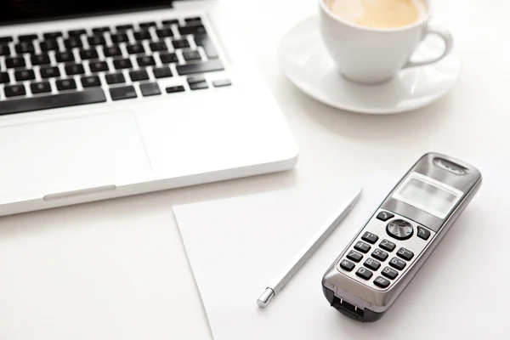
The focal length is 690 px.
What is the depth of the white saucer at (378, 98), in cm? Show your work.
Edge pixels: (277, 54), (457, 81)
Real size parallel to the image plane ≈ 16.9 cm
Size in pixels = √((457 − 277)² + (81 − 54)²) = 182 px
Depth = focal length × real size / size in pixels = 690 × 16.9 / 182 = 64.1 cm
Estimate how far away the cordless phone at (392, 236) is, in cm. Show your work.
Edge pixels: (461, 161), (340, 312)
Real size parallel to the image plane ≈ 13.2 cm
Size in pixels = √((461 − 340)² + (312 − 161)²) = 193 px
Depth = focal length × real size / size in pixels = 690 × 13.2 / 193 = 47.2 cm
